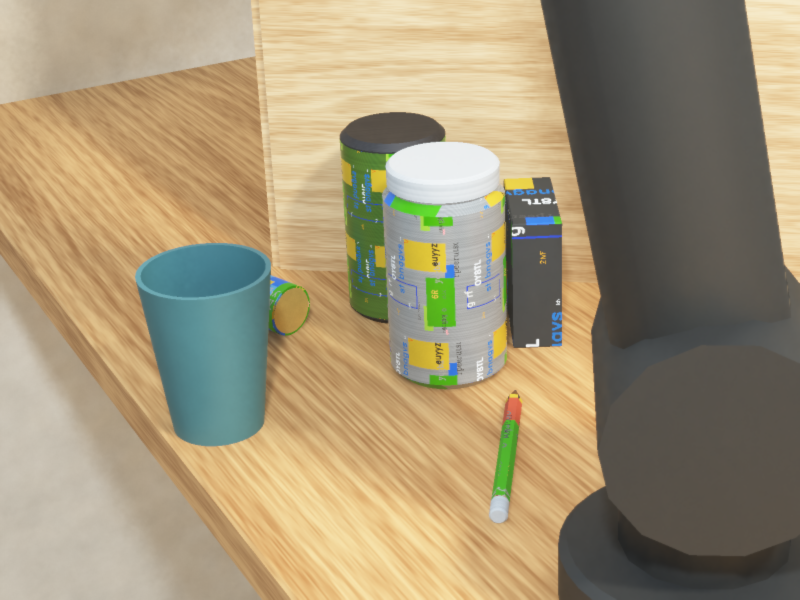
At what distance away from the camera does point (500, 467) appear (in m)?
0.852

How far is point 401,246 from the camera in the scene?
914 mm

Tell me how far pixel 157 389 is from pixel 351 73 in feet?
0.793

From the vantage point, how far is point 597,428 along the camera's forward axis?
67.4cm

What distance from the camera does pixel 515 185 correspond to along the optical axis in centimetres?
101.1

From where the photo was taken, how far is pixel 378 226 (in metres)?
0.997

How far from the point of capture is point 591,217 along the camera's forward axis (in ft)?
2.165

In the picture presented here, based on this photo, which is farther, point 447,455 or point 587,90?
point 447,455

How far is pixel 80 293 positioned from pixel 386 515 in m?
0.352

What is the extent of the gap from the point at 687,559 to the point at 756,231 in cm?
15.3

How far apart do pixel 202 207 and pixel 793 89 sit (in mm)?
457

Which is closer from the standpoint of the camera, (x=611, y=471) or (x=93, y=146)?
(x=611, y=471)

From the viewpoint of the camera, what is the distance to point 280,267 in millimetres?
1112

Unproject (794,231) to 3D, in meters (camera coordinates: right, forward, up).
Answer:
(0.252, 1.029, 0.044)

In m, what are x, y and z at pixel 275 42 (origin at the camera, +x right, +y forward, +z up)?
(-0.080, 1.041, 0.166)

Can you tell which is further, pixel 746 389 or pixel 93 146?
pixel 93 146

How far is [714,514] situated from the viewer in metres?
0.669
